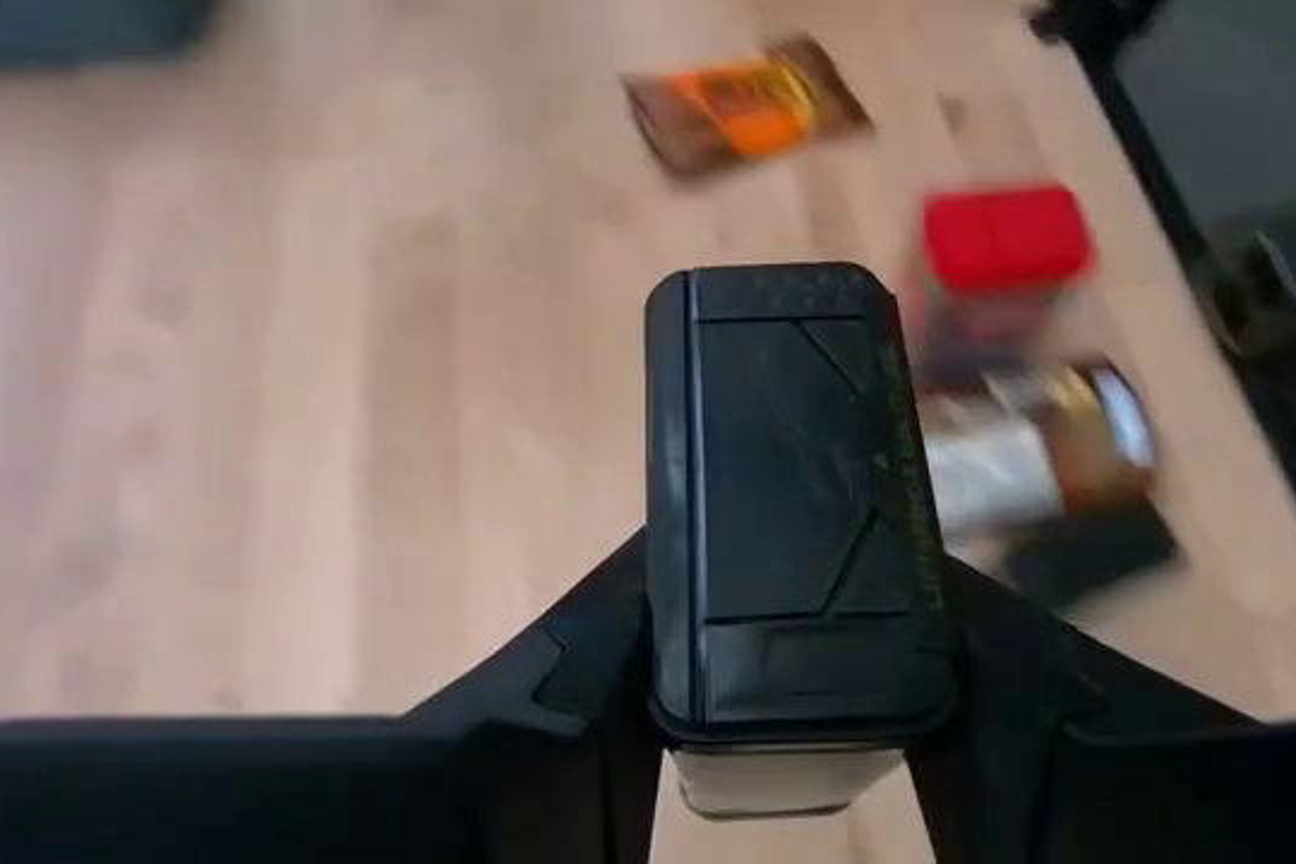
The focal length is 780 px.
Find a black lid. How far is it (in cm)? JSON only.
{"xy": [798, 562], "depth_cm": 7.7}
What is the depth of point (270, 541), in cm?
34.1
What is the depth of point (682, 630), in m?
0.074
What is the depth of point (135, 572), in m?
0.335
